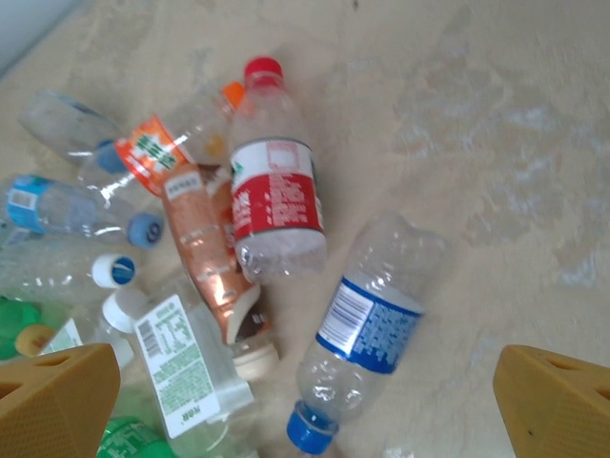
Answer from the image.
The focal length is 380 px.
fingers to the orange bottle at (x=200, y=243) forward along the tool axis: 16.6cm
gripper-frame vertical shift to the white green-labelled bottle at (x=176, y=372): 15.0cm down
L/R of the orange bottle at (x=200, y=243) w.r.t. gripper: Left
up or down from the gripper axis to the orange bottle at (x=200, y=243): Down
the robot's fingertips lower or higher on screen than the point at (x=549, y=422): Higher
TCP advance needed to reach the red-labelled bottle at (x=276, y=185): 15.9cm
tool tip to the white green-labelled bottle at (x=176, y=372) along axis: 13.0cm
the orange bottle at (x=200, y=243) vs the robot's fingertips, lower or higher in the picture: Higher
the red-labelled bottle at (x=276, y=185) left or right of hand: Left
